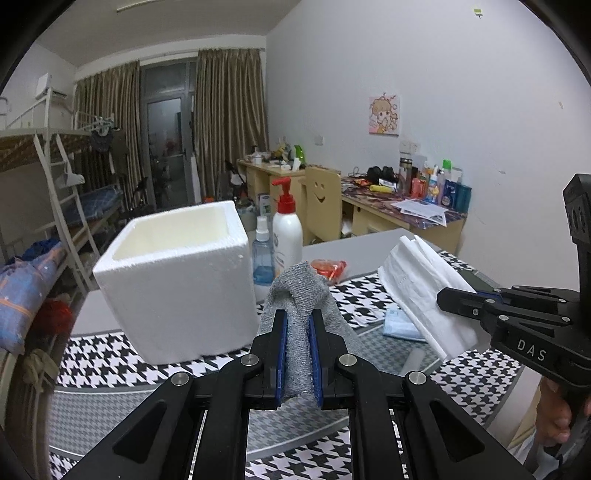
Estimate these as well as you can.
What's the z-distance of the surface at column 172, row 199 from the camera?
~329.8cm.
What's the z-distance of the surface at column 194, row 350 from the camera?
~25.5cm.
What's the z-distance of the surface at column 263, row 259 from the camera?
~40.0cm.
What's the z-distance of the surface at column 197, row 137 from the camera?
~289.0cm.
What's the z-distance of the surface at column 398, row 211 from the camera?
~85.7cm.
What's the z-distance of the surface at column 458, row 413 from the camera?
~4.4cm.
